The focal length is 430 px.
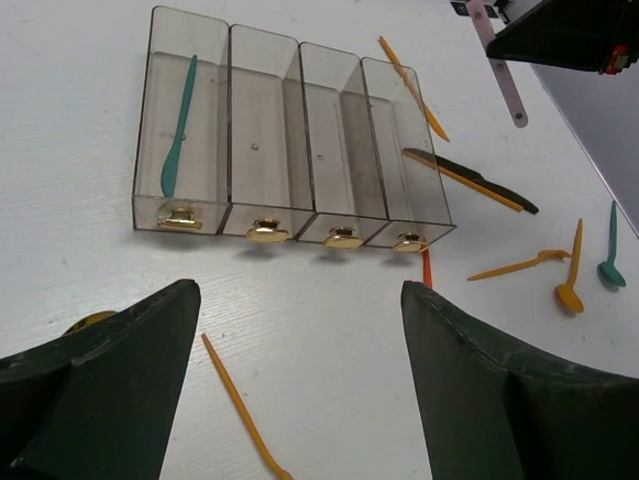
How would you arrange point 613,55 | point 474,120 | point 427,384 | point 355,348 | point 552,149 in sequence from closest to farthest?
point 427,384 → point 613,55 → point 355,348 → point 474,120 → point 552,149

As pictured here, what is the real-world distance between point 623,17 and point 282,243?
0.33m

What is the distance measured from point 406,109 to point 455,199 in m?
0.13

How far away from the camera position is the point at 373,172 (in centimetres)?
46.5

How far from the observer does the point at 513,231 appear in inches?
22.86

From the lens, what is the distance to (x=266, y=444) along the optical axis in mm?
363

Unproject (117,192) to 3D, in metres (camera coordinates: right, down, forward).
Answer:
(-0.191, -0.045, 0.404)

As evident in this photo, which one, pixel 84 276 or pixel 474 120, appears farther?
pixel 474 120

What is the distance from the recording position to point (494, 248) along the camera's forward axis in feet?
1.82

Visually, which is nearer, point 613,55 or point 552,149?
point 613,55

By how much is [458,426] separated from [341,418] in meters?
0.33

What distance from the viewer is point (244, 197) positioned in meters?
0.45

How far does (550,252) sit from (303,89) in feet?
1.30

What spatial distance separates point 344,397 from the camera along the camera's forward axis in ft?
1.33

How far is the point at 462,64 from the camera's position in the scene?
2.284 feet

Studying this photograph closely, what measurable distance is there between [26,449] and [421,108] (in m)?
0.53

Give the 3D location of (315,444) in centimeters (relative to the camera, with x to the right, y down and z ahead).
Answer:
(-0.4, 18.0, 37.8)

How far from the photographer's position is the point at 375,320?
450mm

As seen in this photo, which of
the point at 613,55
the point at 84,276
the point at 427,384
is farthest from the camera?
the point at 84,276

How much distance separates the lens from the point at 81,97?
0.43m

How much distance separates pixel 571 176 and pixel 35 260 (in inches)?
28.47

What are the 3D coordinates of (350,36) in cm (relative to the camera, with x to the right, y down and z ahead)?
(4.5, -29.2, 62.1)

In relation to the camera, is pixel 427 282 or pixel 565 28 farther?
pixel 427 282
